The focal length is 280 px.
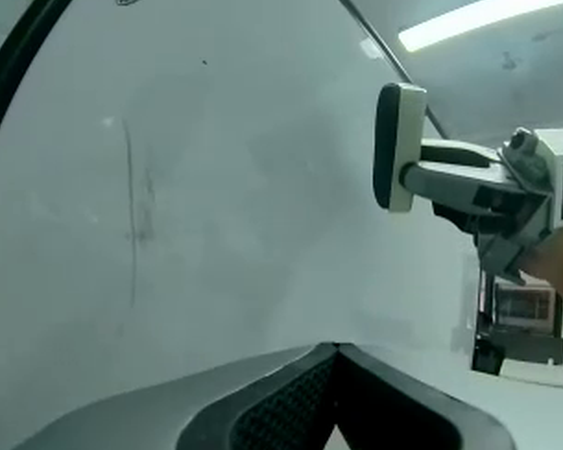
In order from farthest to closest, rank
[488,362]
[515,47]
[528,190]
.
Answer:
[488,362]
[515,47]
[528,190]

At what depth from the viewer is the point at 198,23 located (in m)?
0.183

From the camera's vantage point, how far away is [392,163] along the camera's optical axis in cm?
20.9

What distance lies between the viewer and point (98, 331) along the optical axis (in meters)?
0.145

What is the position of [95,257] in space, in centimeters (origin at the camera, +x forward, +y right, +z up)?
(14.7, -10.5, -1.9)

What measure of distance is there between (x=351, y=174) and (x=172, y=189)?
0.205 metres

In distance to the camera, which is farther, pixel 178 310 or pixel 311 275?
pixel 311 275

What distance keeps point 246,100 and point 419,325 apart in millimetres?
458

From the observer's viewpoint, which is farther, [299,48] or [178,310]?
[299,48]

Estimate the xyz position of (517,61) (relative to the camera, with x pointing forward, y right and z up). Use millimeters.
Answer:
(1332, 1623, 1155)

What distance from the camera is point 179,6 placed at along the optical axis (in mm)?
172

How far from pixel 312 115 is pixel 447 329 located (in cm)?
58.9

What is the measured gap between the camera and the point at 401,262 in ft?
1.305

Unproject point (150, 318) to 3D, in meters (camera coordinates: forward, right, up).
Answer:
(0.166, -0.081, -0.057)

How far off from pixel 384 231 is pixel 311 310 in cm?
16.9

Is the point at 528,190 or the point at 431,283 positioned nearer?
the point at 528,190

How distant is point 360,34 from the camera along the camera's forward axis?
1.098 ft

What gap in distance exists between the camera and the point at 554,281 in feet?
0.633

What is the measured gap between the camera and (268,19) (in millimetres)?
228

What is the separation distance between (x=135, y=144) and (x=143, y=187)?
2.6 centimetres

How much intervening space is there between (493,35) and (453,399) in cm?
222.0

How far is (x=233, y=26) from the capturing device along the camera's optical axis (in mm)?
203

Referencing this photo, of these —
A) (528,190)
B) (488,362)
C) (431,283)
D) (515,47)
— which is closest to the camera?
(528,190)
